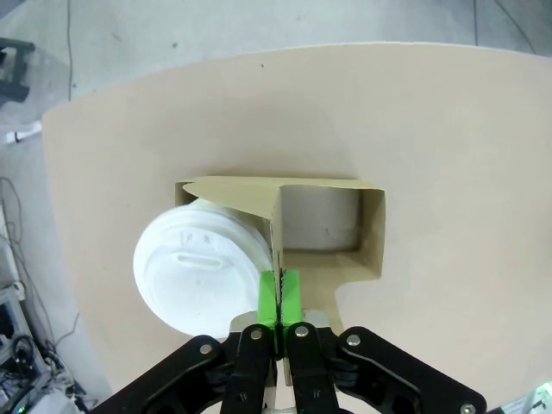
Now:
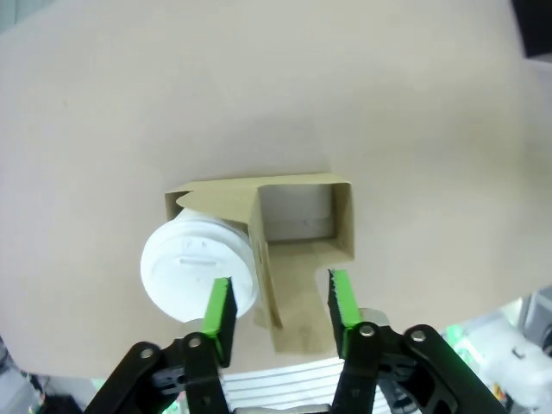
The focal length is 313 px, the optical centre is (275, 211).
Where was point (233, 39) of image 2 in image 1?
[472, 166]
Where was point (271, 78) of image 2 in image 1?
[495, 209]
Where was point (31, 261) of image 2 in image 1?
hidden
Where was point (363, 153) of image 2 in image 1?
[537, 269]
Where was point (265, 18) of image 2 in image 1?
[496, 146]
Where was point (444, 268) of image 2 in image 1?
out of view
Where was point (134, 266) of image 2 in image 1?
hidden
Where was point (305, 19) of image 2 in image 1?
[521, 151]
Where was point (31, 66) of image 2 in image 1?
[216, 147]
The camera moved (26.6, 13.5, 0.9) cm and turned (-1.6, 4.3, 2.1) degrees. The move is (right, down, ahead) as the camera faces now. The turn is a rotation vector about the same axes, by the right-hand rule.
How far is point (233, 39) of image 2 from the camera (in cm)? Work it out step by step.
Same point in image 1: (472, 166)
Lens distortion: too large to triangulate
Depth by eye ~ 33.8 cm
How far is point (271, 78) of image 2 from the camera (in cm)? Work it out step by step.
Same point in image 1: (495, 209)
Lens distortion: too large to triangulate
Depth by eye ~ 35.1 cm
